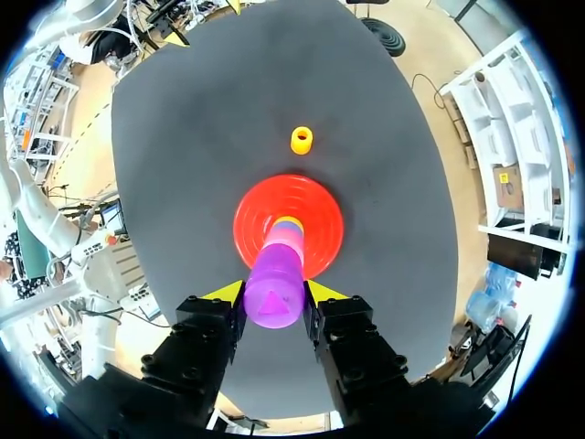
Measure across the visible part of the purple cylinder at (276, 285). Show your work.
Actual span ≈ 3.9 cm
Edge pixels: (246, 285), (303, 285)
Span in the image = 303 − 246 = 57 px
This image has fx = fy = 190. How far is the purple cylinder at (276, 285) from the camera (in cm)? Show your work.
Depth = focal length × actual span / span in the image = 190 × 3.9 / 57 = 13.0 cm
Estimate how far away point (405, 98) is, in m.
0.268
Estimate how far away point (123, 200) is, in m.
0.332
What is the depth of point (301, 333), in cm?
32.0
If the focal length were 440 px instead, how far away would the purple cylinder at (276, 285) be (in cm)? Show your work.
Depth = focal length × actual span / span in the image = 440 × 3.9 / 57 = 30.1 cm
